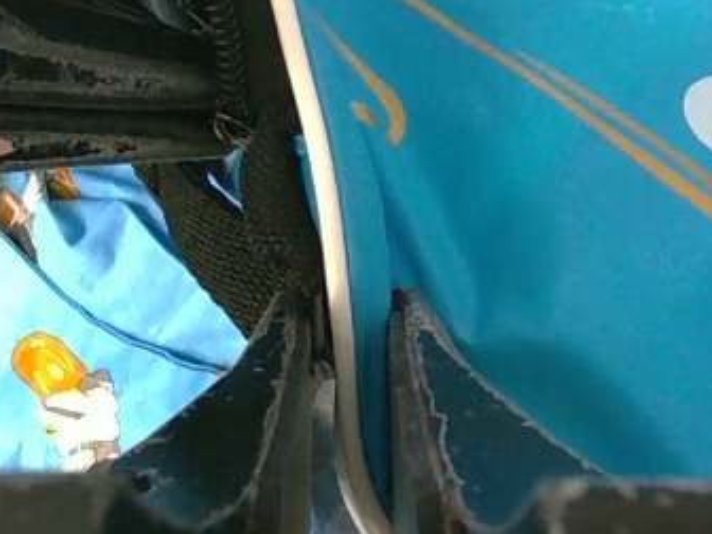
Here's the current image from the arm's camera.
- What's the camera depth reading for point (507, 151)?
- The camera is 15.9 centimetres from point (507, 151).
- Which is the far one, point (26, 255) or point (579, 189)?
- Farther: point (26, 255)
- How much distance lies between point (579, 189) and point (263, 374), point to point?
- About 7.6 centimetres.
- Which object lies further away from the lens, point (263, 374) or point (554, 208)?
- Looks like point (554, 208).
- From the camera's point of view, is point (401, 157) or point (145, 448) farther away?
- Point (401, 157) is farther.
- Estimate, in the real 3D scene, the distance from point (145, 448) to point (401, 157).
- Somewhere around 8.4 centimetres.
